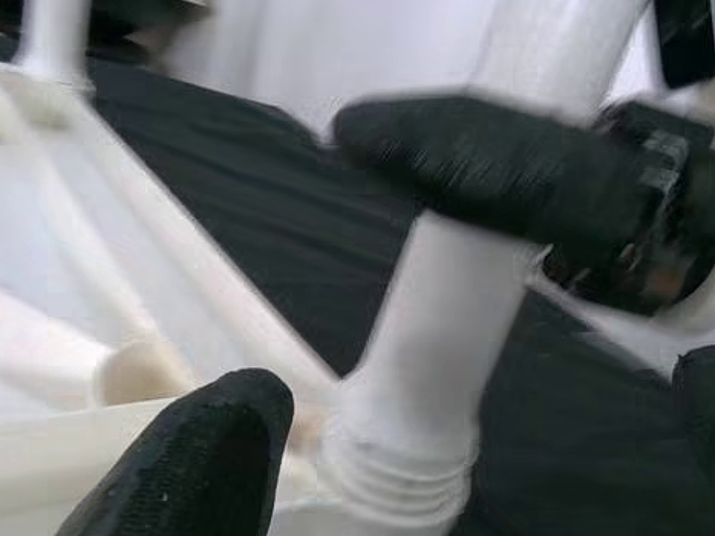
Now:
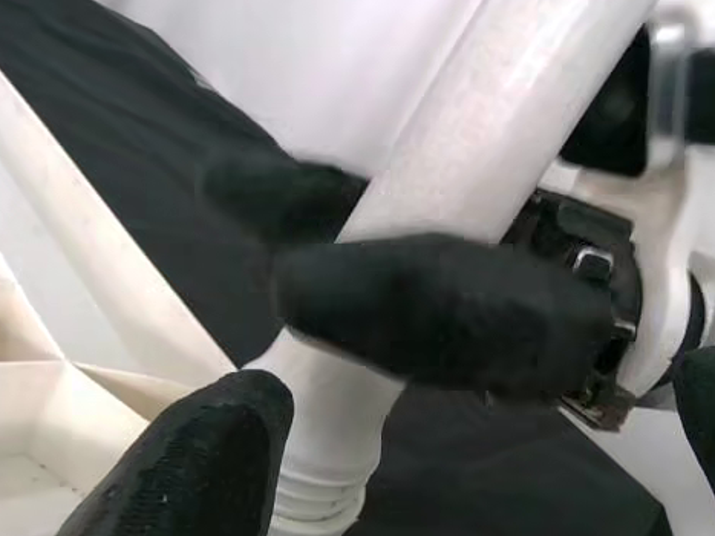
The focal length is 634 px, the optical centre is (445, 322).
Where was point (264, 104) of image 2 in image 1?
hidden
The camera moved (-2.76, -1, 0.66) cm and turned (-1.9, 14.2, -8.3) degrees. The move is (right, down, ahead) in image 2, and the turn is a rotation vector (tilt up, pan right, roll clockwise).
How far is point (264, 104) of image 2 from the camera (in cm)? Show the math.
Same point in image 1: hidden, so can't triangulate
Estimated depth ≈ 68.6 cm
